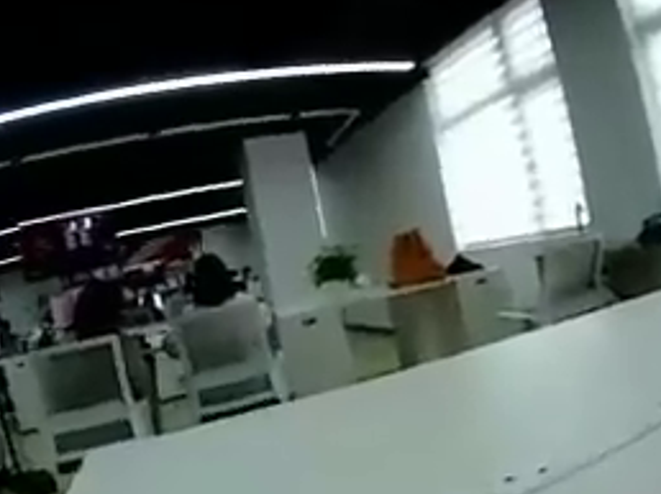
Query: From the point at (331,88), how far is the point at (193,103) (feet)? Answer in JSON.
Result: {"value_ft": 4.8}
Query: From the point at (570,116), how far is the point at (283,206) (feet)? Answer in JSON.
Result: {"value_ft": 10.5}
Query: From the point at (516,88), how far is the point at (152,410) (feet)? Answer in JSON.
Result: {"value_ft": 11.4}
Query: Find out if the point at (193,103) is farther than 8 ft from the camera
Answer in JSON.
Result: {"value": true}
